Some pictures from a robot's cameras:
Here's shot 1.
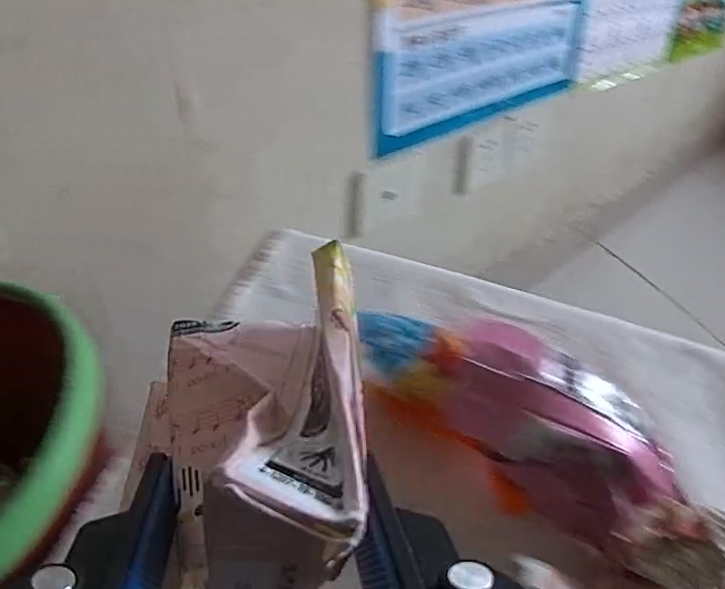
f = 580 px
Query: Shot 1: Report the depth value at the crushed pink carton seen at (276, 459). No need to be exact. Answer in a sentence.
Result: The picture puts the crushed pink carton seen at (276, 459) at a depth of 9 cm.
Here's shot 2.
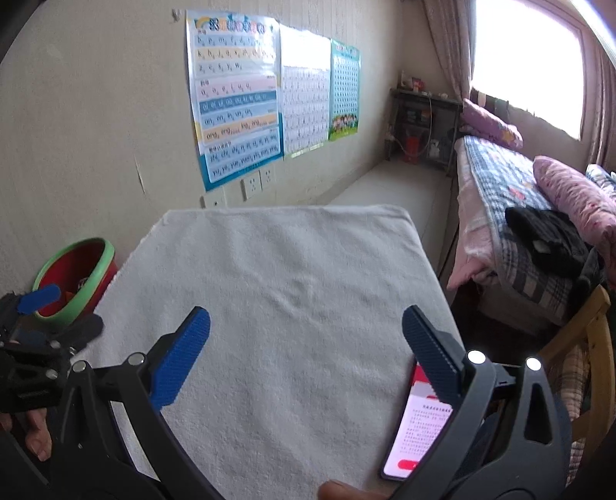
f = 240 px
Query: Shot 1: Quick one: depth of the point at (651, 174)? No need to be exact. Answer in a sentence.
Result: Measured from the camera, the point at (651, 174) is 123 cm away.
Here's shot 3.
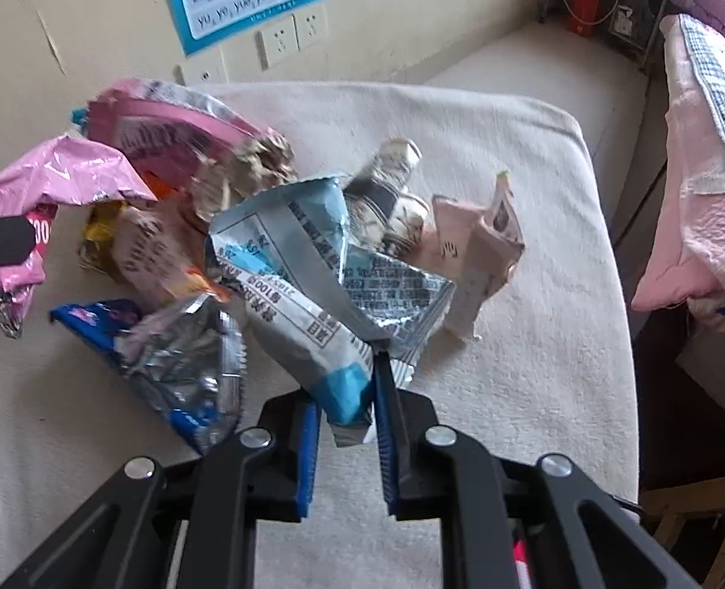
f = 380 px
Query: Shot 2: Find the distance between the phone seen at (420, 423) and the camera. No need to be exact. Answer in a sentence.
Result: The picture puts the phone seen at (420, 423) at a depth of 16 cm.
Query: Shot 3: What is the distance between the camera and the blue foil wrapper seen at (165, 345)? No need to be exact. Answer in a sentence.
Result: The camera is separated from the blue foil wrapper seen at (165, 345) by 16 cm.
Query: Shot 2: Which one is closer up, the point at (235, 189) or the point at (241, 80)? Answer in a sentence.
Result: Checking the point at (235, 189) against the point at (241, 80), the one with less depth is the point at (241, 80).
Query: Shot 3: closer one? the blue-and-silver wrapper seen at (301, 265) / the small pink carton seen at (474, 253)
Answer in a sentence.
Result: Depth-wise, of the blue-and-silver wrapper seen at (301, 265) and the small pink carton seen at (474, 253), the nearer is the blue-and-silver wrapper.
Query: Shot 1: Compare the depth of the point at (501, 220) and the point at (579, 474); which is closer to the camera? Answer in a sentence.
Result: Of the two, the point at (501, 220) and the point at (579, 474), the one nearest the camera is the point at (579, 474).
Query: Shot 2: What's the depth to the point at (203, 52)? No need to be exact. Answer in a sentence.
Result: The point at (203, 52) lies at roughly 46 cm from the camera.
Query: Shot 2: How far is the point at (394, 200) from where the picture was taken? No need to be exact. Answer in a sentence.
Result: The distance between the camera and the point at (394, 200) comes out to 147 cm.
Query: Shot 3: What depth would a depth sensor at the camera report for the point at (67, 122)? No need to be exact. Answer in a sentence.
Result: Measured from the camera, the point at (67, 122) is 39 cm away.
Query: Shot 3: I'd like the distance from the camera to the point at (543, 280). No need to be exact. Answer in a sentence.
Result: Along the camera's viewing axis, the point at (543, 280) is 22 cm out.
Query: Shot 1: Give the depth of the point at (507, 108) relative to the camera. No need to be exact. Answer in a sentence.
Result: Seen from the camera, the point at (507, 108) lies at a depth of 72 cm.
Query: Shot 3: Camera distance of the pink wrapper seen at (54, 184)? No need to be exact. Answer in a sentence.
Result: Along the camera's viewing axis, the pink wrapper seen at (54, 184) is 12 cm out.
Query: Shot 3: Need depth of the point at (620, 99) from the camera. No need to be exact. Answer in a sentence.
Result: The distance between the camera and the point at (620, 99) comes out to 113 cm.
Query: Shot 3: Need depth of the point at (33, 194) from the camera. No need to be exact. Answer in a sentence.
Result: The distance between the camera and the point at (33, 194) comes out to 11 cm.
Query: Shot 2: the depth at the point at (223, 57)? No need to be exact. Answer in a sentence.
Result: Measured from the camera, the point at (223, 57) is 52 cm away.
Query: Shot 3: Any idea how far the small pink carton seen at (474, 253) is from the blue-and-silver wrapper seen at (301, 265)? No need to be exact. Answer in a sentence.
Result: From the small pink carton seen at (474, 253) to the blue-and-silver wrapper seen at (301, 265) it is 9 cm.
